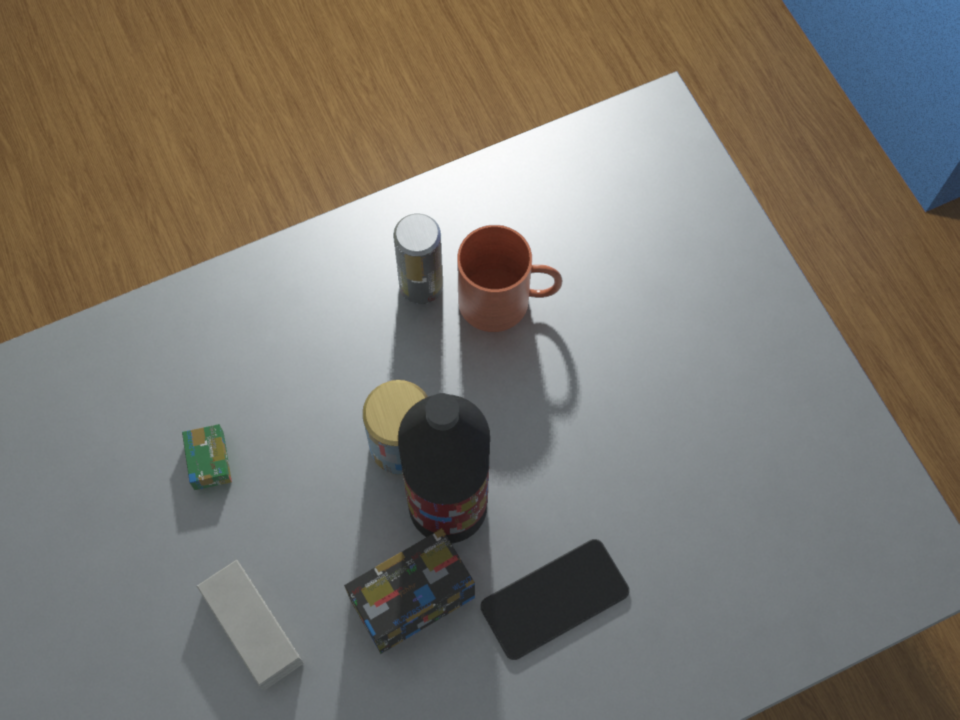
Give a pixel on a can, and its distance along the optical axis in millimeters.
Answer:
(419,258), 1429 millimeters

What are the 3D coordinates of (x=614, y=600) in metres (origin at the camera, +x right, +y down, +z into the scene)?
(0.145, 0.259, 1.404)

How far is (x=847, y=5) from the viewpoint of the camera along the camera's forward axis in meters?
2.289

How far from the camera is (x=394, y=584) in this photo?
4.393ft

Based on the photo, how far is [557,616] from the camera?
139.7 centimetres

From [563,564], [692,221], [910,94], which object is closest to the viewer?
[563,564]

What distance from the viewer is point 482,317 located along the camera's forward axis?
1497 millimetres

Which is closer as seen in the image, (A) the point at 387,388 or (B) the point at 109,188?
(A) the point at 387,388

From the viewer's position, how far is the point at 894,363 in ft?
7.273

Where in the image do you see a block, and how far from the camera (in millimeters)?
[250,625], 1363 millimeters

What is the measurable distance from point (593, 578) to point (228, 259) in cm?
57.5

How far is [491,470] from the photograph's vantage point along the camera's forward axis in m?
1.467

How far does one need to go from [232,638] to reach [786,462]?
63.8 centimetres

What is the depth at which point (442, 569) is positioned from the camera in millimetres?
1345

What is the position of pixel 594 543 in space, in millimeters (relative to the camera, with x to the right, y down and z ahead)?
(125, 201, 1427)

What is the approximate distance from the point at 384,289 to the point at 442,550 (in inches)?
13.87

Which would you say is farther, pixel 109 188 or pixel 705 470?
pixel 109 188

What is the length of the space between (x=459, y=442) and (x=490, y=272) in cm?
40.6

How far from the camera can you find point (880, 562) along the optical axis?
142.9 cm
